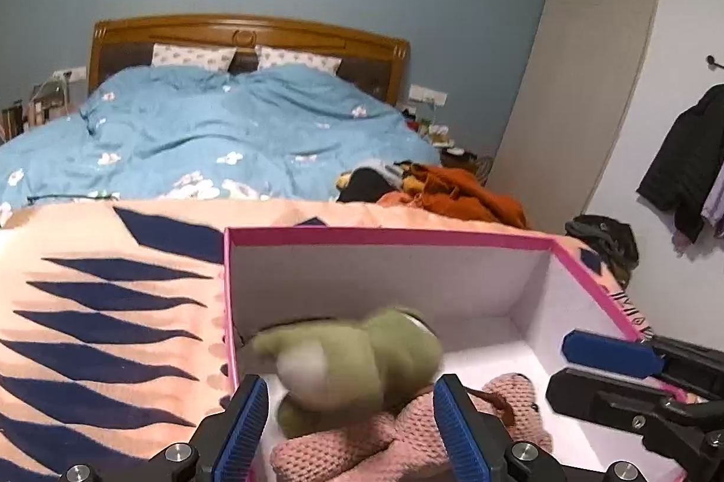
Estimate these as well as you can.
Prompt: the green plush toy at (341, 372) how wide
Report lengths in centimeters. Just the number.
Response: 5.8

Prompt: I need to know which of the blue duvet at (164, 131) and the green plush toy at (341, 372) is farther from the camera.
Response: blue duvet

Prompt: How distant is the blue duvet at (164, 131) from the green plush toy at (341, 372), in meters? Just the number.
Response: 1.067

